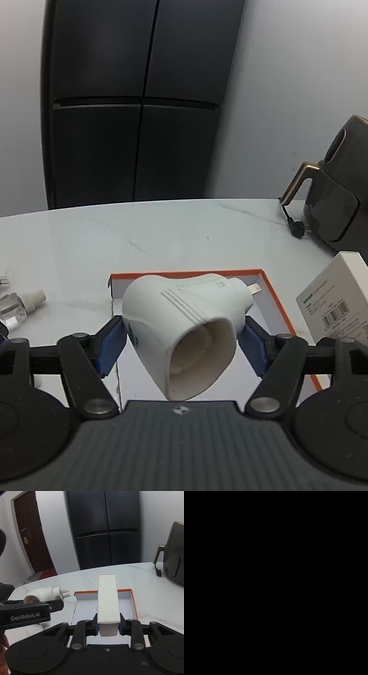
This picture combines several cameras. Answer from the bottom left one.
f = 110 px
[request] Work out how far the long white carton seen at (x=108, y=600) is from the camera's viewpoint. Give it in centimeters. Format: JSON
[reply] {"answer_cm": 11.3}
[request] Figure out the length of the long white carton seen at (x=108, y=600). Give it in centimeters. Format: JSON
[reply] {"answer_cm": 7.9}
[request] how wide the long white carton seen at (x=108, y=600) is in centimeters? Format: JSON
[reply] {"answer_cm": 2.2}
